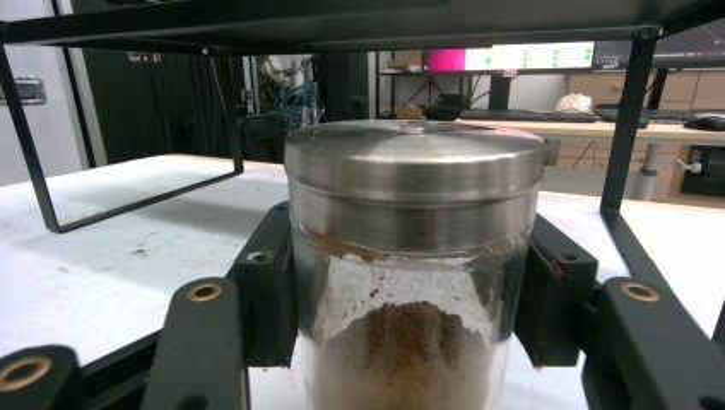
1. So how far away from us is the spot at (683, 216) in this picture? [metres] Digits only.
0.306
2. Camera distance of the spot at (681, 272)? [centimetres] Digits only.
21.9
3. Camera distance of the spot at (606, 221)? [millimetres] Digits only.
294
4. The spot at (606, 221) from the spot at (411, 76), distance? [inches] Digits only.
121.1
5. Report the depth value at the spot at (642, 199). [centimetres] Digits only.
137.4
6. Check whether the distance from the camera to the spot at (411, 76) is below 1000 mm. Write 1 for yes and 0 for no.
0
